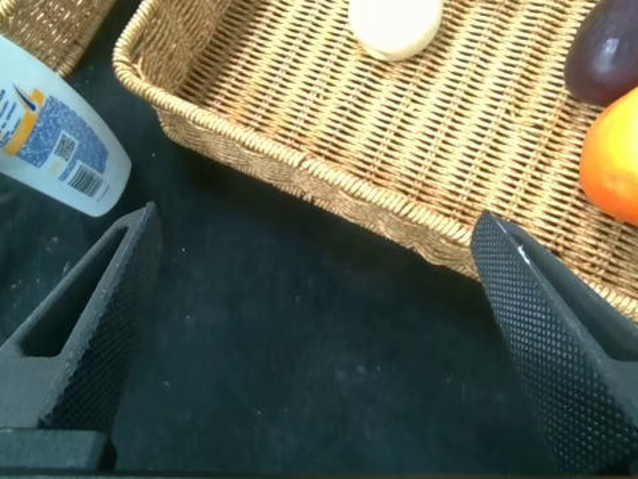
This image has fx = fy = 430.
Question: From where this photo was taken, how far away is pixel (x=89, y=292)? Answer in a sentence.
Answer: The z-distance from the camera to pixel (x=89, y=292) is 0.092 metres.

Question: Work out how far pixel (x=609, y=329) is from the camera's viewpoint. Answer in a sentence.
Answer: Measured from the camera, pixel (x=609, y=329) is 0.086 metres away.

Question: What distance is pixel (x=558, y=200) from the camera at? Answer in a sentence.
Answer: The z-distance from the camera to pixel (x=558, y=200) is 0.267 metres.

